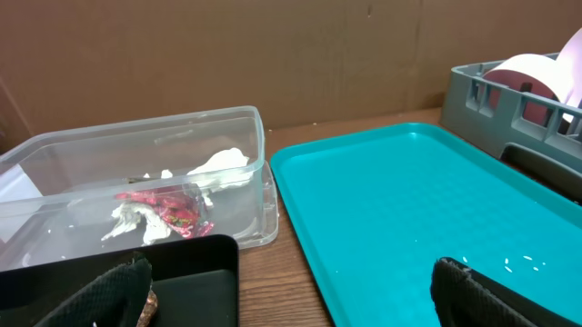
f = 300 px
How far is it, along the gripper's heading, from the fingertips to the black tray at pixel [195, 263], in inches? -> Close to 6 inches.
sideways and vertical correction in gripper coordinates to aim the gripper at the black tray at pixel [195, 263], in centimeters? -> You'd move 10 centimeters left and 15 centimeters down.
